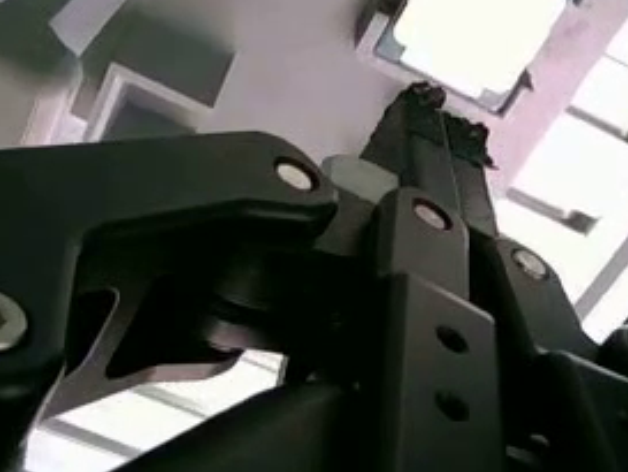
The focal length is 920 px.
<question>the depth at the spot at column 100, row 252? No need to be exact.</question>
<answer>9cm</answer>
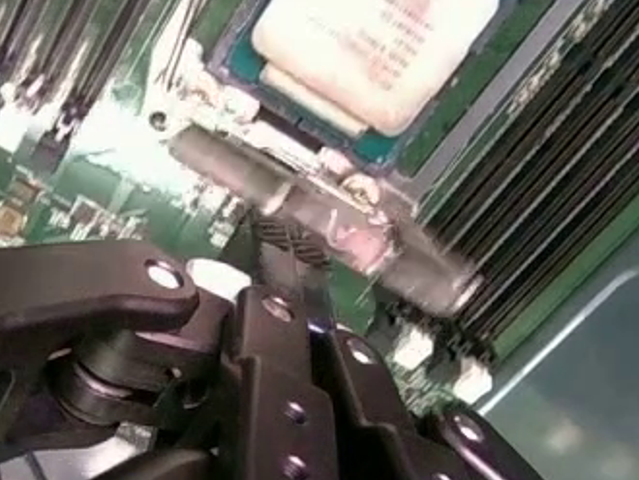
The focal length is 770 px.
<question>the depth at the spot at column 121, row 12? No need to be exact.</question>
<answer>18cm</answer>
